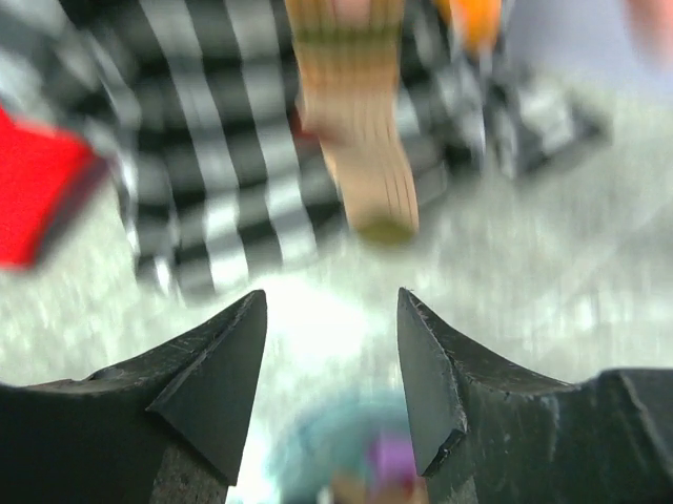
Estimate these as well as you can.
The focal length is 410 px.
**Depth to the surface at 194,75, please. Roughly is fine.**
17 in

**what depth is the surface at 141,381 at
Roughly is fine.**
3 in

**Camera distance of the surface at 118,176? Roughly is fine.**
21 in

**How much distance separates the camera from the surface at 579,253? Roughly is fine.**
15 in

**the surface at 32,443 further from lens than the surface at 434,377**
no

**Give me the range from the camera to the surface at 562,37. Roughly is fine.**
18 in

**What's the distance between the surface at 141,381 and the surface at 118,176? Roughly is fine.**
22 in

